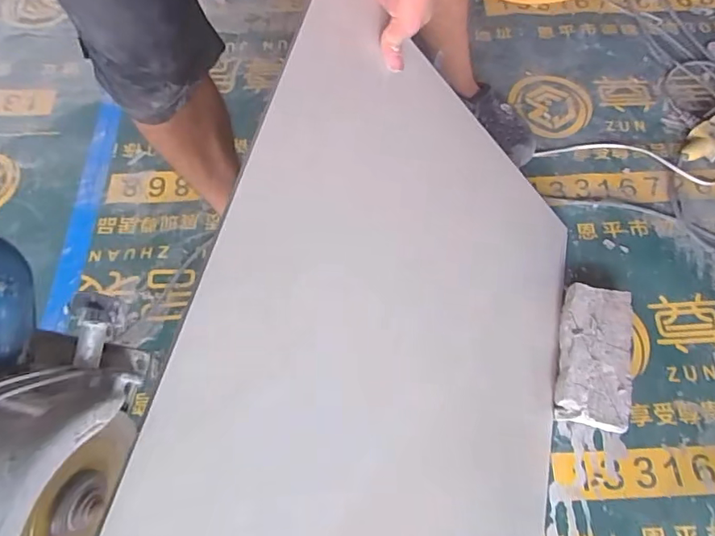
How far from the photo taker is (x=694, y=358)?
0.73m

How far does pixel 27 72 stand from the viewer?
3.693 feet

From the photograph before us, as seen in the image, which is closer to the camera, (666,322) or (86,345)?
(86,345)

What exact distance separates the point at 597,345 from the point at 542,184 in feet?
1.09

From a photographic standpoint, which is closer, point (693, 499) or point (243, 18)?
point (693, 499)

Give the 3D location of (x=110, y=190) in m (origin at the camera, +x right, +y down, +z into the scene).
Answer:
(-0.466, -0.149, 0.980)

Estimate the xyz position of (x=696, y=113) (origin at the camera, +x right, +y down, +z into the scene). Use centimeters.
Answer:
(66.4, -30.2, 86.6)

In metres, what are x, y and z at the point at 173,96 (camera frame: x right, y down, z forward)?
(-0.196, -0.188, 0.549)

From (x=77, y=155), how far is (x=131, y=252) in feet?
0.87

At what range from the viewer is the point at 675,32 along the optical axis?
0.95 metres

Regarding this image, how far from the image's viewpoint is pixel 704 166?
858 millimetres

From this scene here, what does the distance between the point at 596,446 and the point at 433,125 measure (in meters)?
0.56

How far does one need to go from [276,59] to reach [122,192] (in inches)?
16.55

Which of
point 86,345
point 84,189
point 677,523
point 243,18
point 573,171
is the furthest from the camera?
point 243,18

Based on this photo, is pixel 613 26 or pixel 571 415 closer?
pixel 571 415

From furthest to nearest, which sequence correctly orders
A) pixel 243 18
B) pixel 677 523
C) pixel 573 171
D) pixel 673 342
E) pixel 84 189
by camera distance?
pixel 243 18 → pixel 84 189 → pixel 573 171 → pixel 673 342 → pixel 677 523

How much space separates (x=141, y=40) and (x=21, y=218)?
2.187 ft

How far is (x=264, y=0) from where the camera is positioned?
1121 millimetres

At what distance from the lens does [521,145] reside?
2.830 feet

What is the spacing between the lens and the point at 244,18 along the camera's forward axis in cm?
110.3

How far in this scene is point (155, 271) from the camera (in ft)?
2.96

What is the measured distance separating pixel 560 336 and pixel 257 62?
0.83m

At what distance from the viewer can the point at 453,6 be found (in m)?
0.72
